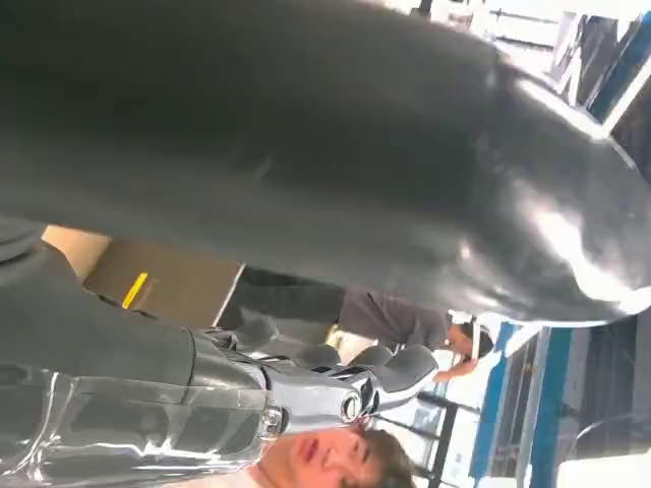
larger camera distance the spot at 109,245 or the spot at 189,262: the spot at 109,245
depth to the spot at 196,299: 49.6 cm
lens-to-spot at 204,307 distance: 48.6 cm
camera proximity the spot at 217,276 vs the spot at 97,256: the spot at 217,276
